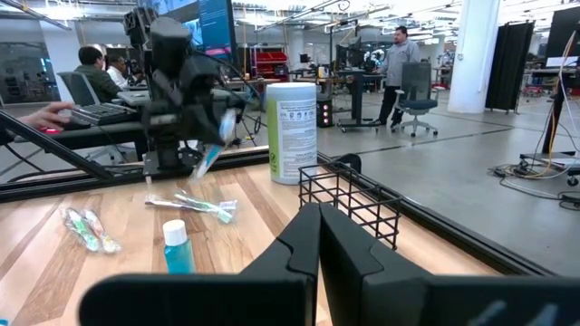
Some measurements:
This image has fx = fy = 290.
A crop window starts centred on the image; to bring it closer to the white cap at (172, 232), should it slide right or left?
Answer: Left
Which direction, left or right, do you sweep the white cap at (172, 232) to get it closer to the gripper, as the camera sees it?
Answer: Right
